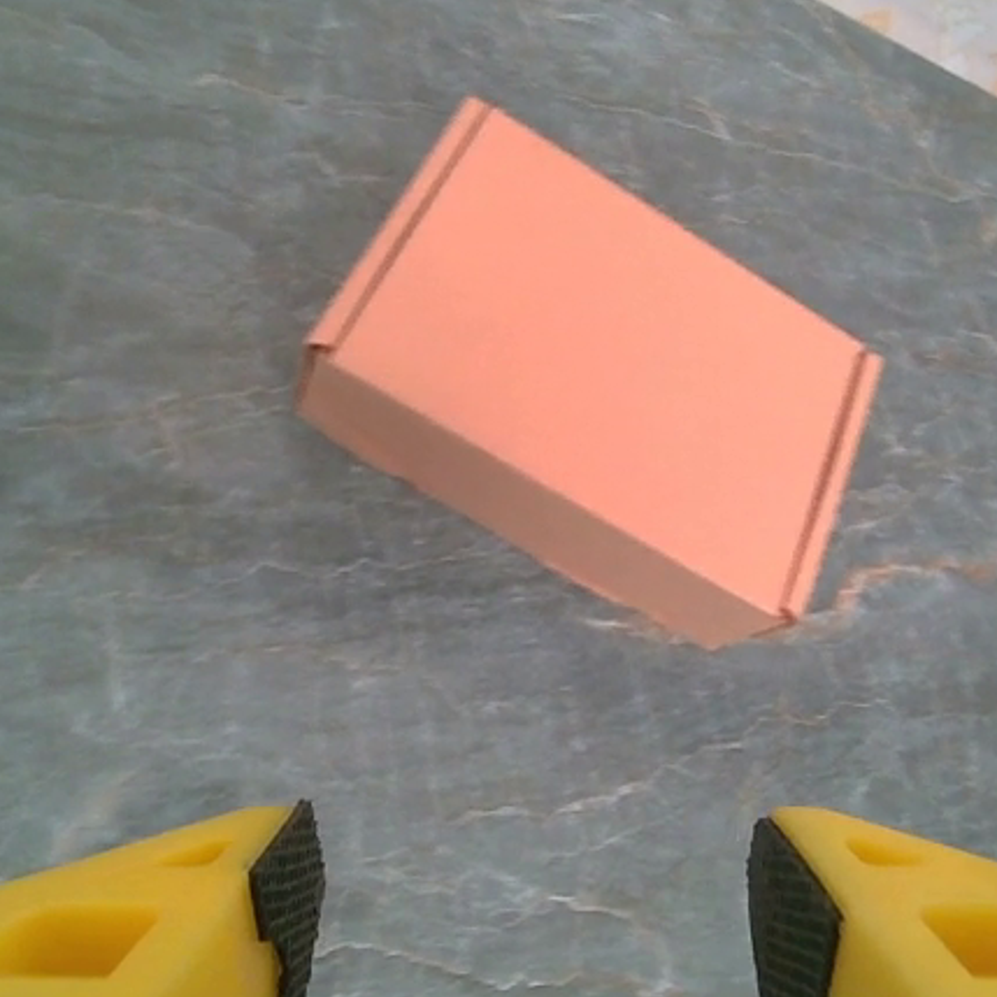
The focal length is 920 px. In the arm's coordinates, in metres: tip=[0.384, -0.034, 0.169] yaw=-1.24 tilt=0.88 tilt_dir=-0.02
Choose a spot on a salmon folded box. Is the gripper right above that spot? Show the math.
Salmon folded box: at (593, 468)
Spot straight below the gripper: (305, 849)
Error right in the picture ≈ 0.063 m
Error up in the picture ≈ 0.096 m
Picture right, in the arm's axes = (cos(yaw), sin(yaw)) = (cos(-1.24), sin(-1.24)) = (0.325, -0.946)
Picture up, in the arm's axes = (-sin(yaw), cos(yaw)) = (0.946, 0.325)
Move = error right * picture right + error up * picture up = 0.063 * (0.325, -0.946) + 0.096 * (0.946, 0.325) = (0.111, -0.028) m
Target = tip + move = (0.384, -0.034) + (0.111, -0.028) = (0.495, -0.062) m
Length of the move = sqrt(0.111^2 + (-0.028)^2) = 0.114 m
Lined up (within 0.02 m)? 0.114 >= 0.02, so no
